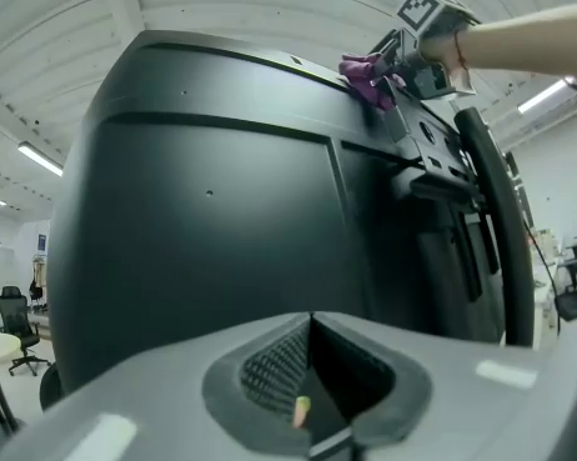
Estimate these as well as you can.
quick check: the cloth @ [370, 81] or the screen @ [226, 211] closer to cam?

The screen.

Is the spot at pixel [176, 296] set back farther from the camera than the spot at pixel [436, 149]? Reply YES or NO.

NO.

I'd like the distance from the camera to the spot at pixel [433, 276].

22.7 cm.

